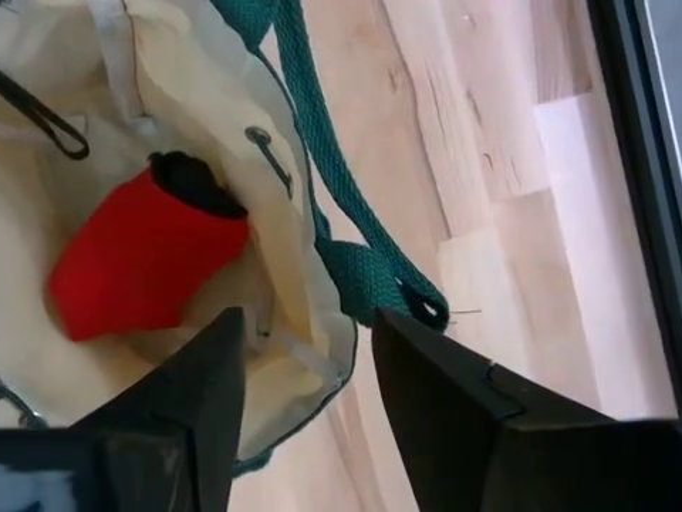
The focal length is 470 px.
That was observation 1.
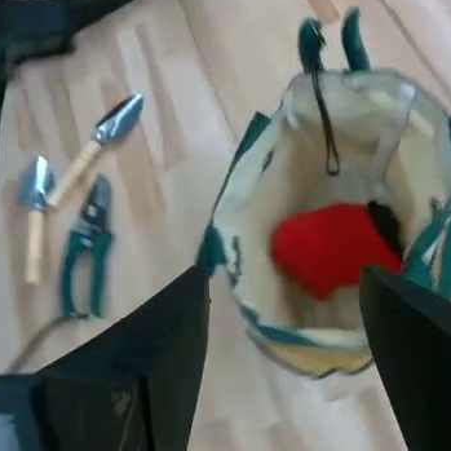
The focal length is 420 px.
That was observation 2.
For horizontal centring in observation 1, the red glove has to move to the right.
